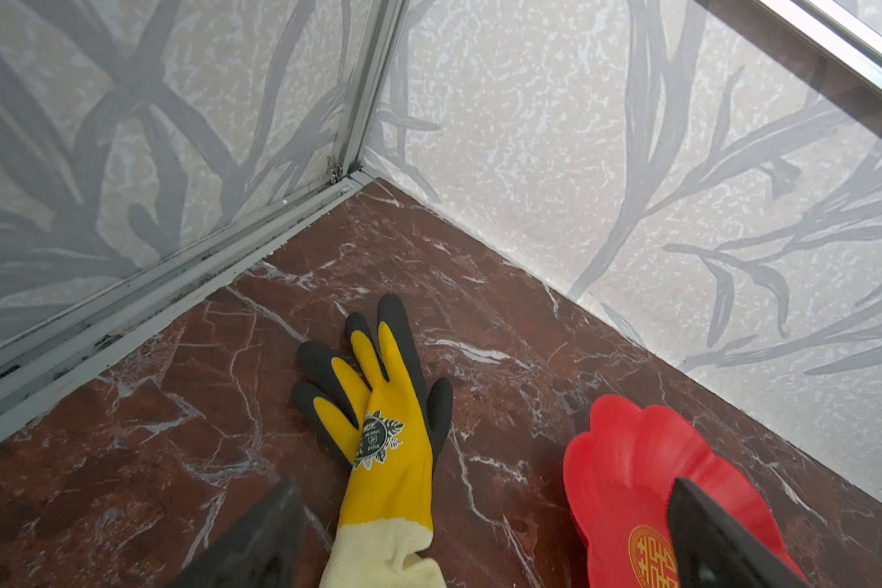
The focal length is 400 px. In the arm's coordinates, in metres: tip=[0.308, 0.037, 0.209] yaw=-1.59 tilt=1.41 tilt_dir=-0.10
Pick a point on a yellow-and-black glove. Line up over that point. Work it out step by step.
Yellow-and-black glove: pixel (374, 416)
Spot straight below the gripper: below the image
Error right in the image ≈ 0.002 m
Error up in the image ≈ 0.122 m
Image right, in the arm's axes = (cos(yaw), sin(yaw)) = (cos(-1.59), sin(-1.59)) = (-0.019, -1.000)
Image up, in the arm's axes = (-sin(yaw), cos(yaw)) = (1.000, -0.019)
Move = error right × image right + error up × image up = 0.002 × (-0.019, -1.000) + 0.122 × (1.000, -0.019) = (0.122, -0.004) m
Target = tip + move = (0.308, 0.037) + (0.122, -0.004) = (0.430, 0.033) m
Length of the move = √(0.122² + (-0.004)²) = 0.122 m
Lined up already (within 0.02 m)? 0.122 ≥ 0.02, so no
